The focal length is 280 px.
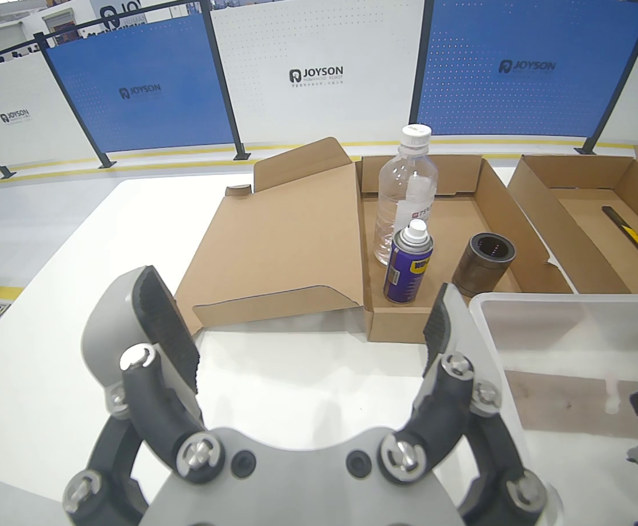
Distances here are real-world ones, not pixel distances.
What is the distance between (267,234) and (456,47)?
7.497 ft

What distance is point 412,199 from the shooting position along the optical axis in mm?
318

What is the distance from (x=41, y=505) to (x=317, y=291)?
1.161ft

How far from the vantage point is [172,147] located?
8.489ft

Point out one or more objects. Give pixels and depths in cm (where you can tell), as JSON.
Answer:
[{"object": "clear bottle", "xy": [408, 197]}, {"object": "blue spray can", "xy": [409, 265], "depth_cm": 30.9}, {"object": "dark cylinder", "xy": [484, 263], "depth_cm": 31.9}]

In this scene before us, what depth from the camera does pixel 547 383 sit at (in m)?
0.286

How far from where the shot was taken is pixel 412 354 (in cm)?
31.9

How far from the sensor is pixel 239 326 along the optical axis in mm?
352

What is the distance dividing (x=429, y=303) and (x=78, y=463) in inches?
17.24

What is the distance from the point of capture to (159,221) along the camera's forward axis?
1.715ft

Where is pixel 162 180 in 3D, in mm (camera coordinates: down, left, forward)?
(-199, 374, 633)

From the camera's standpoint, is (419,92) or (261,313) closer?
(261,313)

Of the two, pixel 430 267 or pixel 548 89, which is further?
pixel 548 89

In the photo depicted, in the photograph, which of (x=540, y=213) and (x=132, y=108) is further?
(x=132, y=108)

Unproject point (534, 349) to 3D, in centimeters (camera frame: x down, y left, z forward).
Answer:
(9.7, -24.2, 30.9)

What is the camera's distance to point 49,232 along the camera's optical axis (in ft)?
6.284

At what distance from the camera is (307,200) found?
0.459 m

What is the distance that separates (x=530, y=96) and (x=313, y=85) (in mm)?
1628
